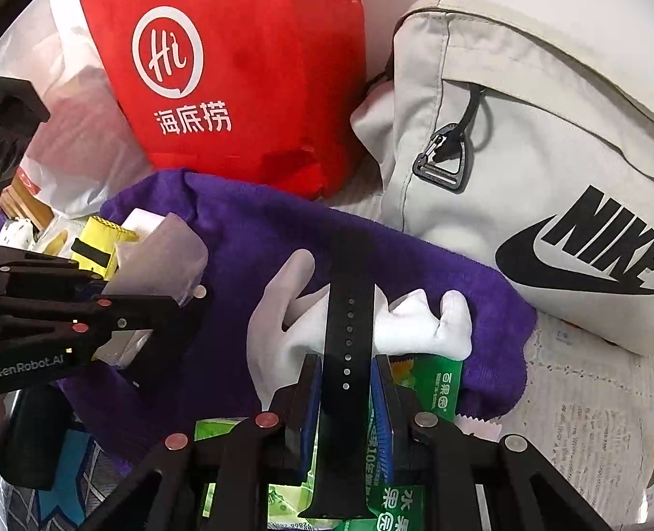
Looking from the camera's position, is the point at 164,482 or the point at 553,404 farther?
the point at 553,404

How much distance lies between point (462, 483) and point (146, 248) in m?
0.164

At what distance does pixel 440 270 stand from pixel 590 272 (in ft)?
0.318

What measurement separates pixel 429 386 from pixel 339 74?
212 mm

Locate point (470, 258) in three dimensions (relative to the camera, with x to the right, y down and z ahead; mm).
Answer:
(87, -5, 165)

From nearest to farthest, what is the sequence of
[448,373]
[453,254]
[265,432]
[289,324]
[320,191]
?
[265,432] → [448,373] → [289,324] → [453,254] → [320,191]

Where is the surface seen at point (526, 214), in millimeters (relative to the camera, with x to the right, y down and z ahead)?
(106, -29, 131)

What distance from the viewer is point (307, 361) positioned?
0.366 ft

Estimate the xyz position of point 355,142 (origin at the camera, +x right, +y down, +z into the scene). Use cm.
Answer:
(2.3, -10.8, 24.3)

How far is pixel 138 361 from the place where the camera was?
16.2cm

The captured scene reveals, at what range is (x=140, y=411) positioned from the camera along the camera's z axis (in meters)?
0.152

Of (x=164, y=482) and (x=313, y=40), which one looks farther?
(x=313, y=40)

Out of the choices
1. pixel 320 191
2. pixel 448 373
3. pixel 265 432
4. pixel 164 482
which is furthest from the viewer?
pixel 320 191

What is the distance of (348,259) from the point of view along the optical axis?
0.459 feet

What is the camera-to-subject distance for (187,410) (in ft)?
0.508

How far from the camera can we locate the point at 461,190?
0.149 metres

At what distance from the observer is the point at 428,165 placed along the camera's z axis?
0.157 m

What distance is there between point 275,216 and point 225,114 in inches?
3.52

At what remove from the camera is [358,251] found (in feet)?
0.467

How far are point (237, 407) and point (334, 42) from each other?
24.5 cm

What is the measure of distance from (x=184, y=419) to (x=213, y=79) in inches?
8.97

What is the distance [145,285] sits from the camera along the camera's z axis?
0.136 m

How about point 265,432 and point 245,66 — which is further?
point 245,66
